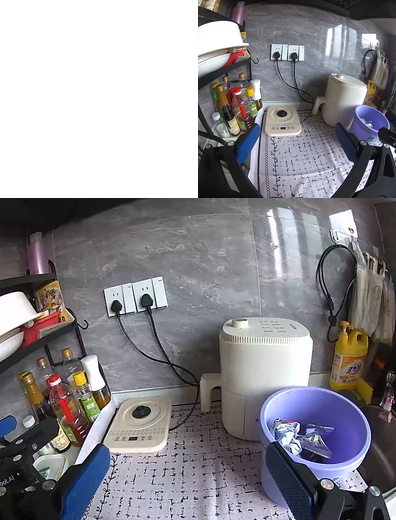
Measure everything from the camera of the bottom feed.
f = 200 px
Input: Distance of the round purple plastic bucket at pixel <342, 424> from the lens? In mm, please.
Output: 284
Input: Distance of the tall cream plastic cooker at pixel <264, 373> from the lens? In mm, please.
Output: 358
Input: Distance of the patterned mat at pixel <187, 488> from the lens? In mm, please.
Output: 334
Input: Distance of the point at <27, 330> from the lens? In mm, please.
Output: 328
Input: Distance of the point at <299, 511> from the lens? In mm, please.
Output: 60
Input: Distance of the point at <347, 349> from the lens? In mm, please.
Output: 502
